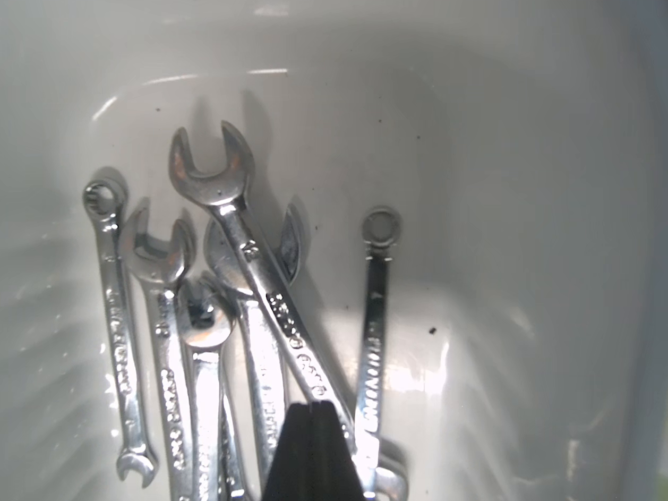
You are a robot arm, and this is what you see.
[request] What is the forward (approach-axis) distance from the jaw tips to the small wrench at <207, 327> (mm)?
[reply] Approximately 34 millimeters.
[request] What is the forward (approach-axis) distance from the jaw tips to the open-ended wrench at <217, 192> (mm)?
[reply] Approximately 45 millimeters.
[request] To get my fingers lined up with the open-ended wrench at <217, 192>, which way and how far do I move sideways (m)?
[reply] 0.028 meters to the left.
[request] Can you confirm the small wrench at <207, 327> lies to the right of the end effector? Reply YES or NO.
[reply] NO.
